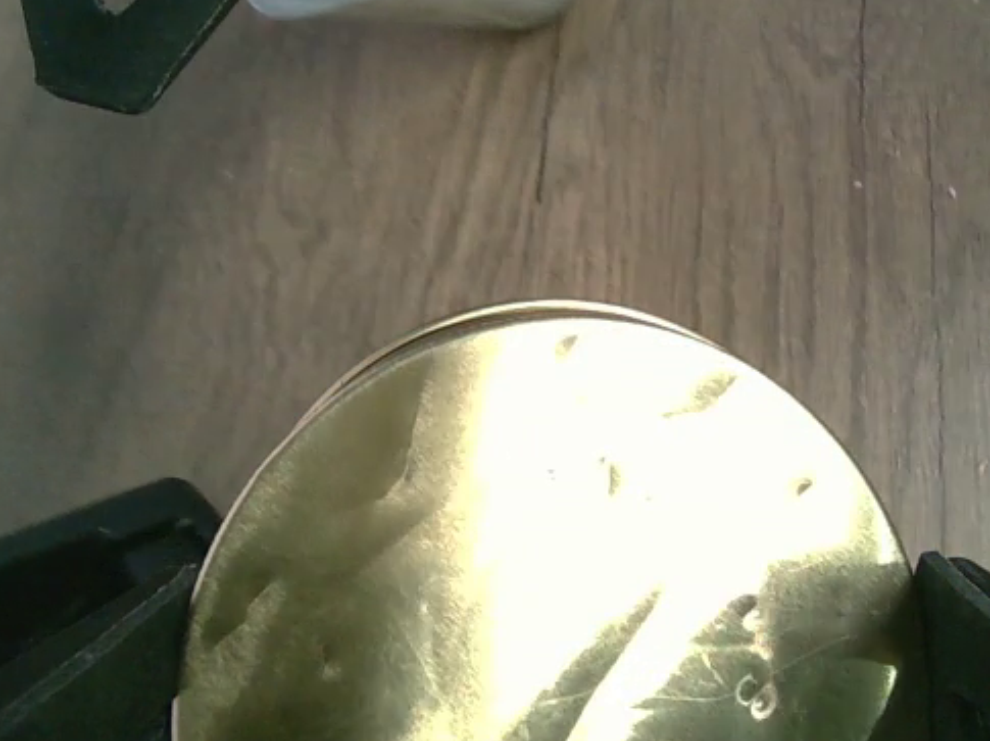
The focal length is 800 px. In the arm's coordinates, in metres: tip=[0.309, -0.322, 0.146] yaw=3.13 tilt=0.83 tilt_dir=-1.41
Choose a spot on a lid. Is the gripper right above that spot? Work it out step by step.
Lid: pixel (558, 558)
Spot straight below the gripper: (568, 612)
Error right in the image ≈ 0.002 m
Error up in the image ≈ 0.005 m
Image right, in the arm's axes = (cos(yaw), sin(yaw)) = (cos(3.13), sin(3.13)) = (-1.000, 0.012)
Image up, in the arm's axes = (-sin(yaw), cos(yaw)) = (-0.012, -1.000)
Move = error right · image right + error up · image up = 0.002 · (-1.000, 0.012) + 0.005 · (-0.012, -1.000) = (-0.002, -0.005) m
Goal = tip + move = (0.309, -0.322) + (-0.002, -0.005) = (0.307, -0.327) m
Distance to move = √((-0.002)² + (-0.005)²) = 0.005 m
Lined up (within 0.02 m)? 0.005 < 0.02, so yes
